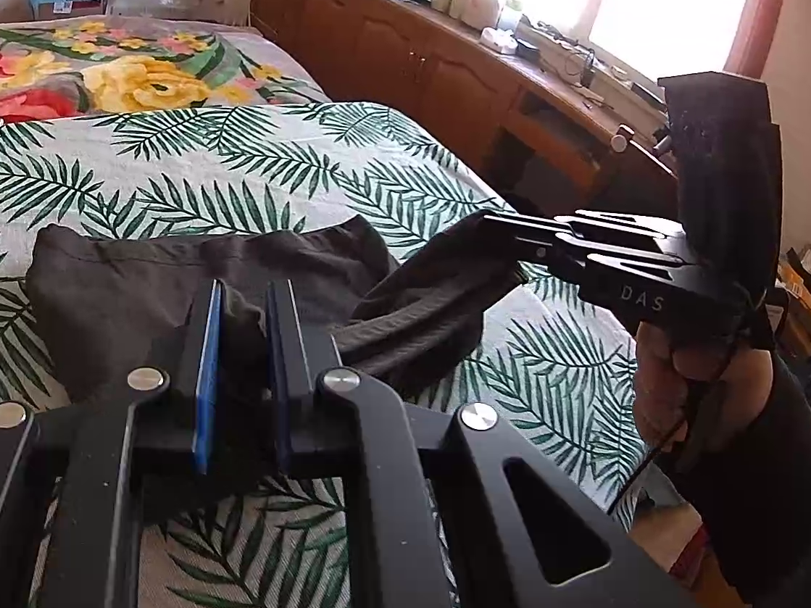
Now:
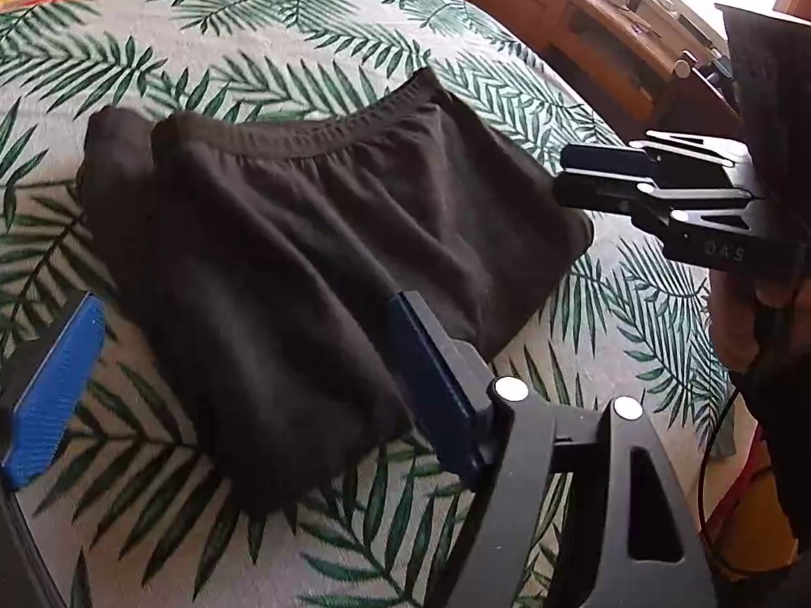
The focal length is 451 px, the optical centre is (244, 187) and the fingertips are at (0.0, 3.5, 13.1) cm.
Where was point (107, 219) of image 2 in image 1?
[46, 309]
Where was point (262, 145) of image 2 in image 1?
[168, 255]
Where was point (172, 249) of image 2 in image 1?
[95, 331]
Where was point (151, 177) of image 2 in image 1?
[81, 279]
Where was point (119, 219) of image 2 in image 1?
[55, 309]
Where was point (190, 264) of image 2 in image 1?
[108, 343]
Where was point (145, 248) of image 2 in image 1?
[69, 331]
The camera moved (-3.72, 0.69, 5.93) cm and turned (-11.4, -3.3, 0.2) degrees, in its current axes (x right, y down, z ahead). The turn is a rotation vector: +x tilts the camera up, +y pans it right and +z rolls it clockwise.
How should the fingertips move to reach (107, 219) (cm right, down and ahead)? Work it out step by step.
In image 1: (46, 309)
Lens distortion: too large to triangulate
Estimated depth ≈ 15.6 cm
Right of the camera ≈ -4.9 cm
Down from the camera ≈ 1.1 cm
From the fingertips = (right, down, depth) − fingertips = (-4.9, 1.1, 15.6) − (0.0, 3.5, 13.1) = (-4.9, -2.4, 2.5) cm
Would closing now pinch that exact spot? no
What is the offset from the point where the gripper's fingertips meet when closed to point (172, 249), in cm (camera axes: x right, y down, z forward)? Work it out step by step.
In image 1: (95, 331)
Lens distortion: too large to triangulate
Estimated depth ≈ 13.9 cm
Right of the camera = (x − centre x) × depth / focal length = (172 − 244) × 13.9 / 451 = -2.2 cm
Down from the camera = (y − centre y) × depth / focal length = (249 − 187) × 13.9 / 451 = 1.9 cm
From the fingertips = (right, down, depth) − fingertips = (-2.2, 1.9, 13.9) − (0.0, 3.5, 13.1) = (-2.2, -1.6, 0.8) cm
Would closing now pinch that exact spot? maybe
